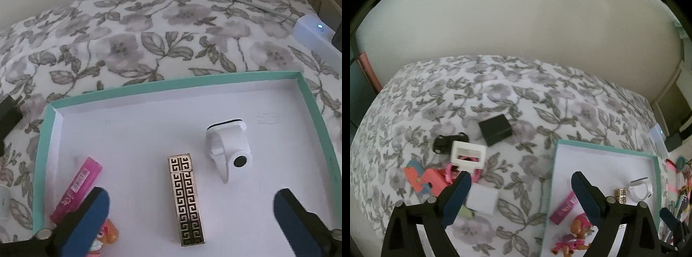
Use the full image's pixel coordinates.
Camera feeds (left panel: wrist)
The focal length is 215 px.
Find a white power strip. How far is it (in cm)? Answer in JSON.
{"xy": [325, 42], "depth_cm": 24.2}
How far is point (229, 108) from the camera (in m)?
0.226
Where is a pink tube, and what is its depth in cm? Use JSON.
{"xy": [77, 190], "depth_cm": 18.2}
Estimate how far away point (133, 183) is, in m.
0.195
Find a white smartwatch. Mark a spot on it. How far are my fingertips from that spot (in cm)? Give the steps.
Where the fingertips would meet: at (191, 187), depth ≈ 12.9 cm
White smartwatch: at (229, 149), depth ≈ 14.7 cm
Forward = object depth − fingertip depth = 14.7 − 12.9 = 1.8 cm
Right of the fingertips ≈ 2.7 cm
Down from the fingertips ≈ -2.1 cm
Distance = √(forward² + right² + down²) = √(1.8² + 2.7² + (-2.1)²) = 3.9 cm
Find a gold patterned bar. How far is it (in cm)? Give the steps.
Location: (185, 200)
Edges: (174, 202), (196, 198)
Span in the image = √((196 − 174)² + (202 − 198)²) = 22 px
True span ≈ 1.8 cm
Distance from the camera = focal length × true span / span in the image = 215 × 1.8 / 22 = 17.6 cm
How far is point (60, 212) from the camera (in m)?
0.172
